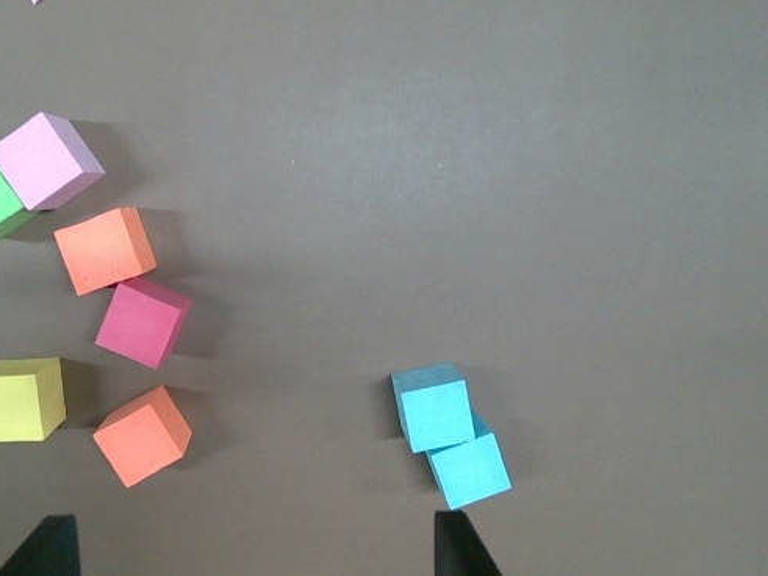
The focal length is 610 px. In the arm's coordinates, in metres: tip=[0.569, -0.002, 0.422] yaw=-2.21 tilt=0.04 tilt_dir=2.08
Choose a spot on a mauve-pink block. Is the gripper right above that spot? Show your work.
Mauve-pink block: at (46, 160)
Going straight down, the gripper lands at: (289, 293)
Gap right in the image ≈ -0.201 m
Gap up in the image ≈ 0.125 m
Image right, in the arm's axes = (cos(yaw), sin(yaw)) = (cos(-2.21), sin(-2.21)) = (-0.597, -0.803)
Image up, in the arm's axes = (-sin(yaw), cos(yaw)) = (0.803, -0.597)
Move = gap right · image right + gap up · image up = -0.201 · (-0.597, -0.803) + 0.125 · (0.803, -0.597) = (0.220, 0.087) m
Target = tip + move = (0.569, -0.002) + (0.220, 0.087) = (0.789, 0.085) m
Length of the move = √(0.220² + 0.087²) = 0.237 m
Lined up (within 0.02 m)? 0.237 ≥ 0.02, so no
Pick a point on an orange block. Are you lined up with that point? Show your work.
Orange block: at (104, 249)
Going straight down, the gripper lands at: (289, 293)
Gap right in the image ≈ -0.157 m
Gap up in the image ≈ 0.049 m
Image right, in the arm's axes = (cos(yaw), sin(yaw)) = (cos(-2.21), sin(-2.21)) = (-0.597, -0.803)
Image up, in the arm's axes = (-sin(yaw), cos(yaw)) = (0.803, -0.597)
Move = gap right · image right + gap up · image up = -0.157 · (-0.597, -0.803) + 0.049 · (0.803, -0.597) = (0.133, 0.097) m
Target = tip + move = (0.569, -0.002) + (0.133, 0.097) = (0.702, 0.095) m
Length of the move = √(0.133² + 0.097²) = 0.165 m
Lined up (within 0.02 m)? 0.165 ≥ 0.02, so no
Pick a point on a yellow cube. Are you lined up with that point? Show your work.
Yellow cube: at (17, 395)
Going straight down, the gripper lands at: (289, 293)
Gap right in the image ≈ -0.243 m
Gap up in the image ≈ -0.079 m
Image right, in the arm's axes = (cos(yaw), sin(yaw)) = (cos(-2.21), sin(-2.21)) = (-0.597, -0.803)
Image up, in the arm's axes = (-sin(yaw), cos(yaw)) = (0.803, -0.597)
Move = gap right · image right + gap up · image up = -0.243 · (-0.597, -0.803) + (-0.079) · (0.803, -0.597) = (0.082, 0.242) m
Target = tip + move = (0.569, -0.002) + (0.082, 0.242) = (0.651, 0.240) m
Length of the move = √(0.082² + 0.242²) = 0.256 m
Lined up (within 0.02 m)? 0.256 ≥ 0.02, so no
